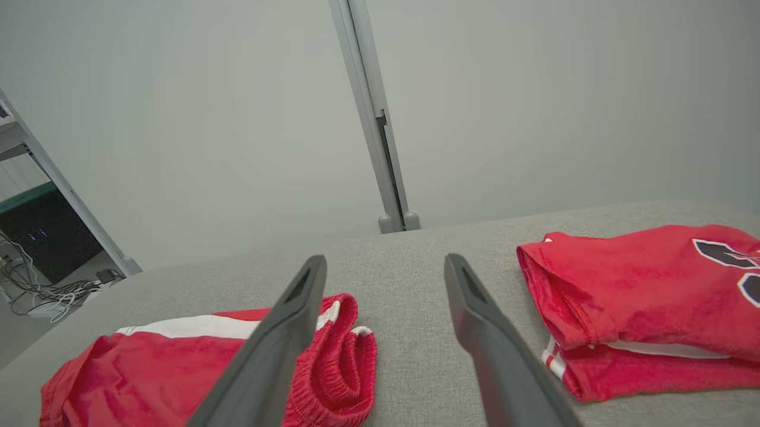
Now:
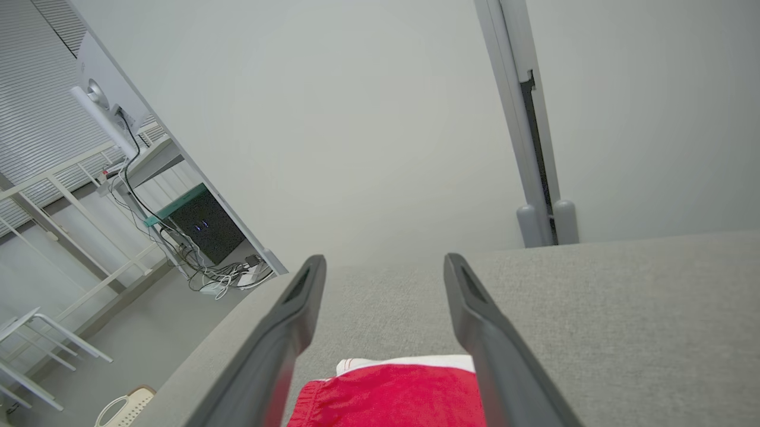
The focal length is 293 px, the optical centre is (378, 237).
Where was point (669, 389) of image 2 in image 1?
[422, 292]
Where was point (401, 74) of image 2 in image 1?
[284, 95]
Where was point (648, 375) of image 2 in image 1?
[413, 287]
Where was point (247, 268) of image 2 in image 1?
[98, 284]
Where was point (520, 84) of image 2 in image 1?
[376, 119]
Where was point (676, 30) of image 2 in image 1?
[471, 97]
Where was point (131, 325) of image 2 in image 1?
out of view
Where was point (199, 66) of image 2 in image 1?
[71, 49]
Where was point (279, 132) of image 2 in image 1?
[157, 129]
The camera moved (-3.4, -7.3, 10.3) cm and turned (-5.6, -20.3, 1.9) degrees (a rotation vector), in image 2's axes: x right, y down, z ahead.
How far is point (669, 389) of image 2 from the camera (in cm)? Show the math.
In image 1: (422, 292)
Lens distortion: too large to triangulate
Estimated depth ≈ 18.0 cm
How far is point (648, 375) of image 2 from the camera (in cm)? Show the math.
In image 1: (413, 287)
Lens distortion: too large to triangulate
Estimated depth ≈ 19.2 cm
